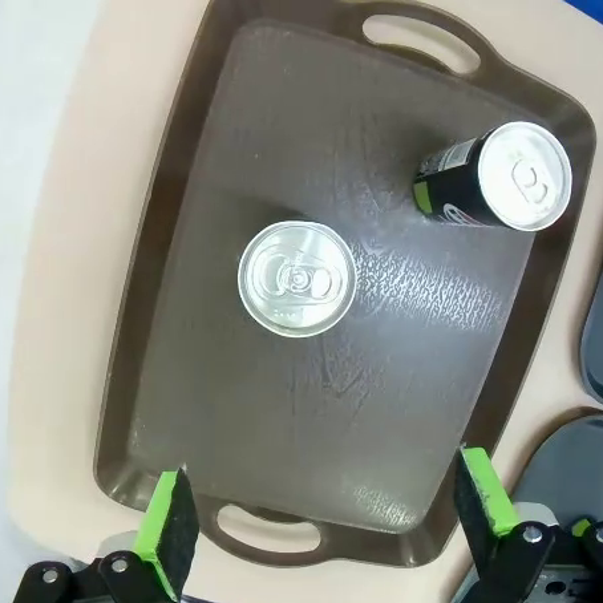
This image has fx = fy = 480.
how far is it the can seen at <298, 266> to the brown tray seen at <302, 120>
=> 146 millimeters
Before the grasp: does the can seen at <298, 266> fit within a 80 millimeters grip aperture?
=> yes
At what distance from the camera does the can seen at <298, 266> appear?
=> 207 millimeters
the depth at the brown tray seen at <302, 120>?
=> 301 millimeters
